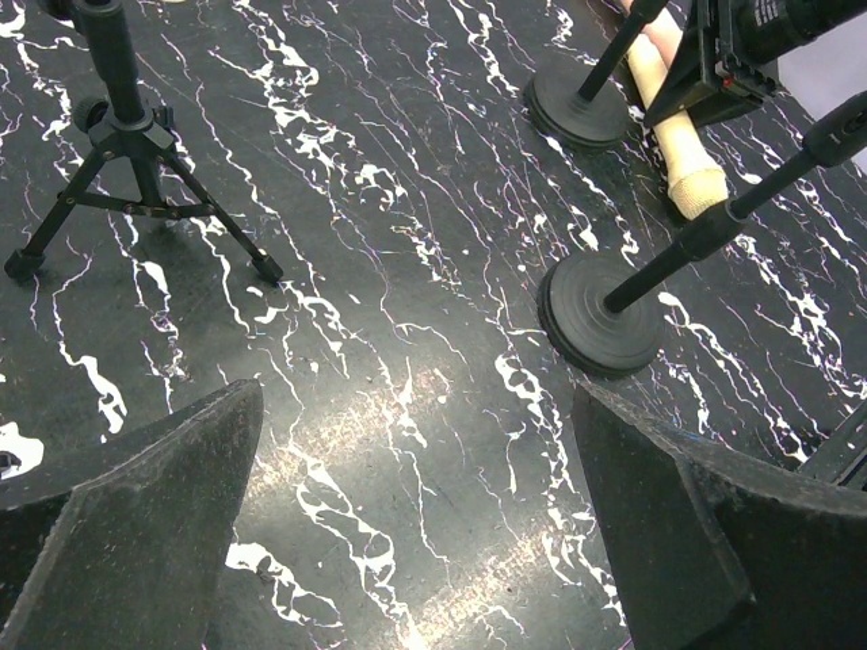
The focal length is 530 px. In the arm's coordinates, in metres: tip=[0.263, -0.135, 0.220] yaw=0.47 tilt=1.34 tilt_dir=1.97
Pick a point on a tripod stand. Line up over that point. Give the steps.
Tripod stand: pixel (125, 129)
Spot straight below the gripper: (329, 499)
Error right in the image ≈ -0.134 m
Error up in the image ≈ 0.169 m
Image right, in the arm's axes = (cos(yaw), sin(yaw)) = (cos(0.47), sin(0.47)) = (0.892, 0.453)
Image up, in the arm's axes = (-sin(yaw), cos(yaw)) = (-0.453, 0.892)
Move = error right × image right + error up × image up = -0.134 × (0.892, 0.453) + 0.169 × (-0.453, 0.892) = (-0.196, 0.090) m
Target = tip + move = (0.263, -0.135) + (-0.196, 0.090) = (0.067, -0.045) m
Length of the move = √((-0.196)² + 0.090²) = 0.216 m
Lined up already (within 0.02 m)? 0.216 ≥ 0.02, so no
